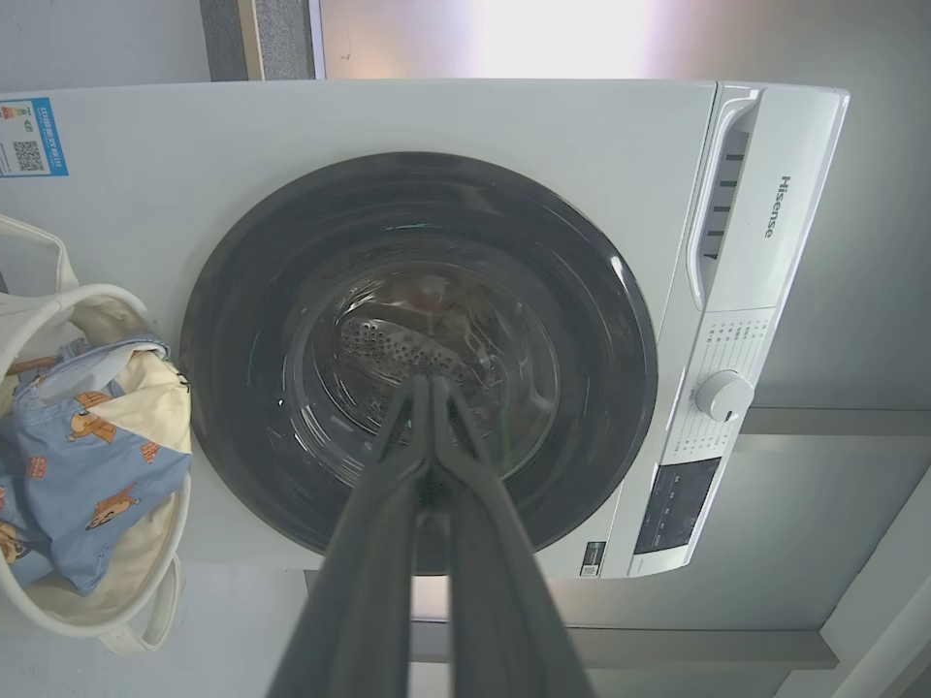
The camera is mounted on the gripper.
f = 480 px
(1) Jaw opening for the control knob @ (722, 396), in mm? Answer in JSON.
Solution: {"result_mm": 54}
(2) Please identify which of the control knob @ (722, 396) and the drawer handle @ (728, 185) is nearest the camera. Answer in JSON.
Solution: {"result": "drawer handle"}
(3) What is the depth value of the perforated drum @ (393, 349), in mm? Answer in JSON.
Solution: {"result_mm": 551}
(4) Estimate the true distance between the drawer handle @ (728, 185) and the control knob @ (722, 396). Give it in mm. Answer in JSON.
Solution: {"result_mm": 219}
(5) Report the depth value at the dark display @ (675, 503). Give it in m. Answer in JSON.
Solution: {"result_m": 0.600}
